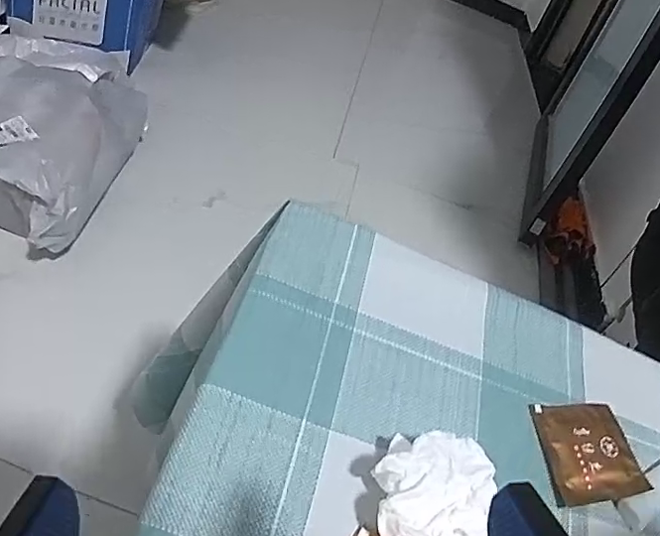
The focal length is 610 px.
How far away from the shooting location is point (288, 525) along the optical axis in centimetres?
22.1

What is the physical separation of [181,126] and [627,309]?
0.82 metres

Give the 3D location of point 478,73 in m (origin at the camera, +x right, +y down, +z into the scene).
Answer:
(0.436, -0.568, 1.685)

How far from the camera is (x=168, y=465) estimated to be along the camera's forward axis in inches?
8.74

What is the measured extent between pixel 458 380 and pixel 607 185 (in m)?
0.96

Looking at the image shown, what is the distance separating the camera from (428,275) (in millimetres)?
342

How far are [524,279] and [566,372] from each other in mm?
774

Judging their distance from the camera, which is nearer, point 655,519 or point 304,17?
point 655,519

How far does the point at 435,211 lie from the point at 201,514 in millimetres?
961

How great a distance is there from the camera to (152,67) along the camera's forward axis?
1186 millimetres

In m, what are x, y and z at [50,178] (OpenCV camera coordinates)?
(-0.350, -0.120, 0.712)

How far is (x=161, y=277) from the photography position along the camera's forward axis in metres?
0.82

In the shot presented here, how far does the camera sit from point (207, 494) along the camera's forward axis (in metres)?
0.22

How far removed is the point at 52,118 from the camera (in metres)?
0.78

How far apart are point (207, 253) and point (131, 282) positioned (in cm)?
12.7

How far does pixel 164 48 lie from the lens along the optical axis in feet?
4.12

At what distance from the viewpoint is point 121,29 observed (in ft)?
3.43

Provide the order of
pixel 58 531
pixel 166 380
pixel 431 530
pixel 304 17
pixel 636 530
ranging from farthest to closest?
pixel 304 17 > pixel 166 380 > pixel 636 530 > pixel 431 530 > pixel 58 531

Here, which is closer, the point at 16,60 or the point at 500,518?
the point at 500,518

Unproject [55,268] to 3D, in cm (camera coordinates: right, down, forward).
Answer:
(-36.9, -0.5, 76.6)

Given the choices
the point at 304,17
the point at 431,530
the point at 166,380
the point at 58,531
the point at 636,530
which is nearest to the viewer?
the point at 58,531

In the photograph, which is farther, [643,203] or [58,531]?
[643,203]

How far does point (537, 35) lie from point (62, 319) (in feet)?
6.09
